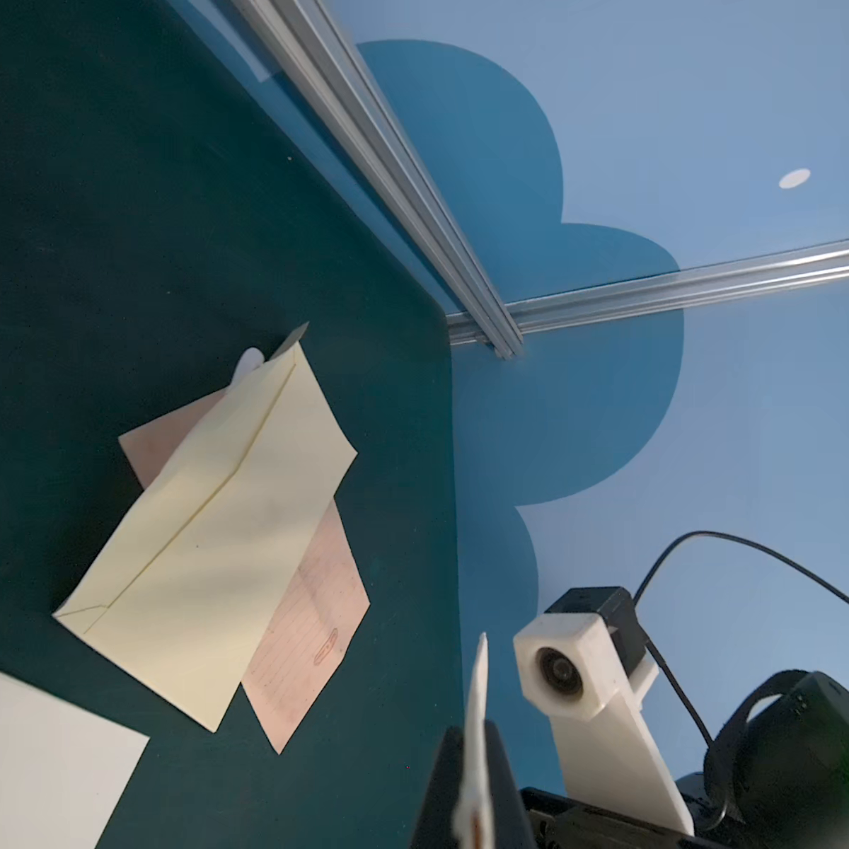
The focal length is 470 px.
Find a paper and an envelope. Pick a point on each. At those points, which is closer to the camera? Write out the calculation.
Paper: at (324, 605), depth ≈ 35.8 cm
Envelope: at (173, 603), depth ≈ 24.0 cm
Compare the depths: 24.0 < 35.8
Closer: envelope
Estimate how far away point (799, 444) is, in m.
0.562
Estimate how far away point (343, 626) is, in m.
0.378
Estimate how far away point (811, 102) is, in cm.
37.2
